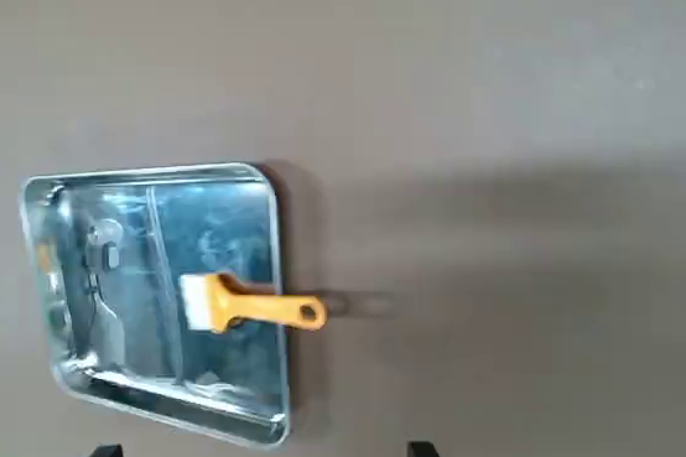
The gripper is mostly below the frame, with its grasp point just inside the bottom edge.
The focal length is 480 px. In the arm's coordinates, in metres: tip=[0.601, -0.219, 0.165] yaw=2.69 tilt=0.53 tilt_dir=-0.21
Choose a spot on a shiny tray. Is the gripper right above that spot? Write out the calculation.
Shiny tray: pixel (135, 351)
Where the gripper would land: (414, 310)
Gap right in the image ≈ -0.250 m
Gap up in the image ≈ -0.074 m
Image right, in the arm's axes = (cos(yaw), sin(yaw)) = (cos(2.69), sin(2.69)) = (-0.900, 0.436)
Image up, in the arm's axes = (-sin(yaw), cos(yaw)) = (-0.436, -0.900)
Move = gap right × image right + gap up × image up = -0.250 × (-0.900, 0.436) + (-0.074) × (-0.436, -0.900) = (0.257, -0.042) m
Target = tip + move = (0.601, -0.219) + (0.257, -0.042) = (0.858, -0.261) m
Distance to move = √(0.257² + (-0.042)²) = 0.260 m
Lined up (within 0.02 m)? 0.260 ≥ 0.02, so no
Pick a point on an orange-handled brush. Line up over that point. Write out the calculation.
Orange-handled brush: pixel (251, 307)
Where the gripper would land: (414, 310)
Gap right in the image ≈ -0.105 m
Gap up in the image ≈ -0.008 m
Image right, in the arm's axes = (cos(yaw), sin(yaw)) = (cos(2.69), sin(2.69)) = (-0.900, 0.436)
Image up, in the arm's axes = (-sin(yaw), cos(yaw)) = (-0.436, -0.900)
Move = gap right × image right + gap up × image up = -0.105 × (-0.900, 0.436) + (-0.008) × (-0.436, -0.900) = (0.098, -0.039) m
Target = tip + move = (0.601, -0.219) + (0.098, -0.039) = (0.699, -0.258) m
Distance to move = √(0.098² + (-0.039)²) = 0.105 m
Already lined up (within 0.02 m)? 0.105 ≥ 0.02, so no
